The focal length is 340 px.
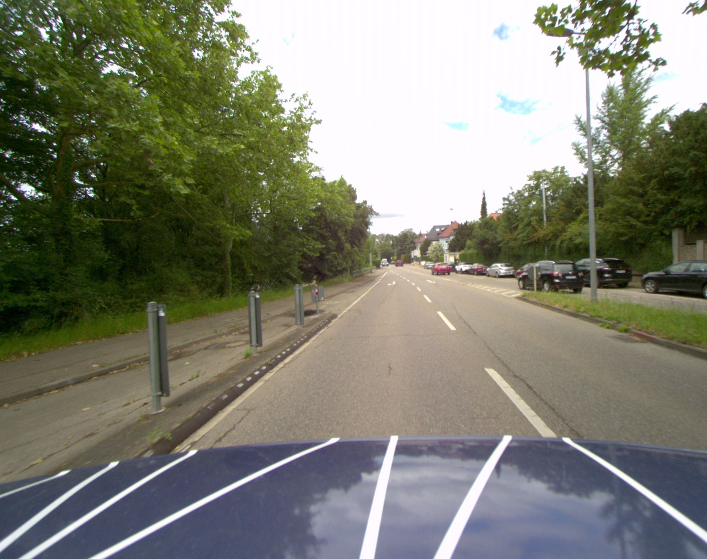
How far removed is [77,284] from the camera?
33.6ft

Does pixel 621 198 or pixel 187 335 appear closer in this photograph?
pixel 187 335

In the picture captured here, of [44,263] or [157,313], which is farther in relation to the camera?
[157,313]

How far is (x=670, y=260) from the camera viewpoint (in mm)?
16046

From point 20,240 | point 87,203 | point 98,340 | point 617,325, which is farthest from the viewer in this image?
point 87,203

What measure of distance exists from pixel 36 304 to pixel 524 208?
31697mm

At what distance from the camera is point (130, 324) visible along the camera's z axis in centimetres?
990

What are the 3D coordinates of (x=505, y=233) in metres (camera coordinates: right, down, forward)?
(15.98, -4.75, 32.89)

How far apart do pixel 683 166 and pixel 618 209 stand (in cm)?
373

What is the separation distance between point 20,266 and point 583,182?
30.1 meters

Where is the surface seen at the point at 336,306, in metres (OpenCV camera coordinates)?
(-0.66, 1.21, 15.78)

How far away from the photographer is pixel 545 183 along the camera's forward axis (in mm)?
27578

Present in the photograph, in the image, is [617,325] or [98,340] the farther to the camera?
[98,340]

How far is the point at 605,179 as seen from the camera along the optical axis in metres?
21.9

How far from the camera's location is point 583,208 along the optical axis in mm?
22072

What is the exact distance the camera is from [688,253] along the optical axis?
49.6ft

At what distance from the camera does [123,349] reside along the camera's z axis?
26.9ft

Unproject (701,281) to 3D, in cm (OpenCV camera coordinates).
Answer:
(1352, 10, 1135)

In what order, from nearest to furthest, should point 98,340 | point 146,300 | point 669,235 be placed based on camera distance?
1. point 98,340
2. point 146,300
3. point 669,235

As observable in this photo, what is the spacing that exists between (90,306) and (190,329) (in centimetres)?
273

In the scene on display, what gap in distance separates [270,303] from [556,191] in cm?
2593

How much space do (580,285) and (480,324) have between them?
7.82 m

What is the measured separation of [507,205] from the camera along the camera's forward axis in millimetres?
33872
